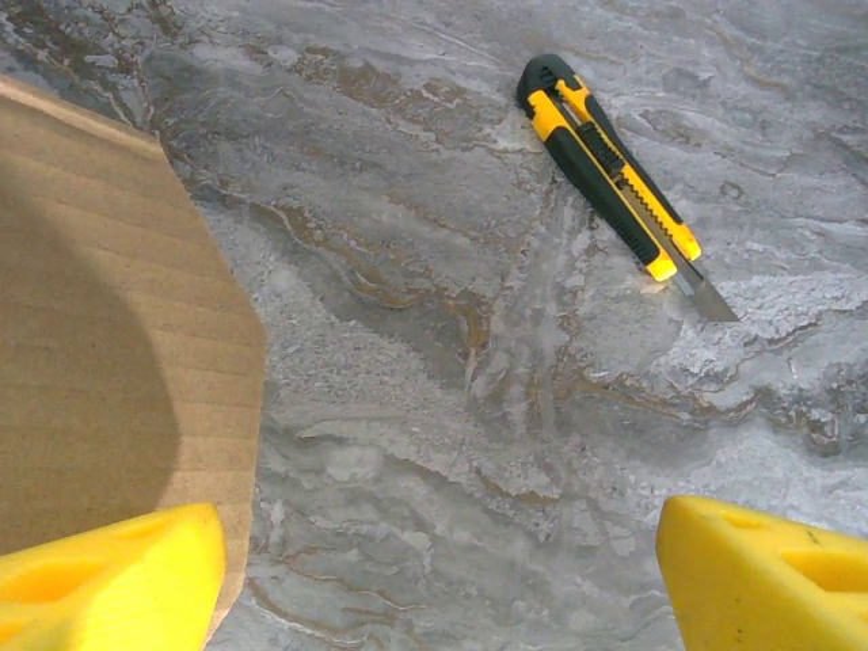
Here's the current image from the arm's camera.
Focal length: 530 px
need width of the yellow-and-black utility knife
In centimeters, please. 3.4
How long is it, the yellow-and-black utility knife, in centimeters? 17.0
